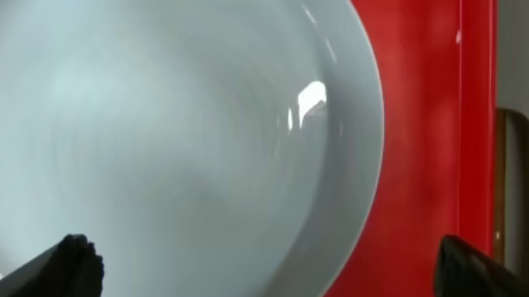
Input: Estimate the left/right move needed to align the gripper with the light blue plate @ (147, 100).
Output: Left by 4.7cm
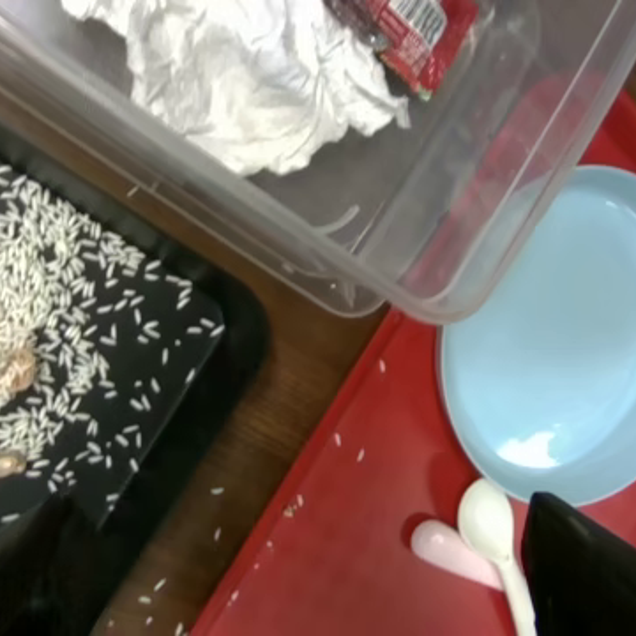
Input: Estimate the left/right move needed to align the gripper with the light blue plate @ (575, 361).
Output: Right by 15.3cm
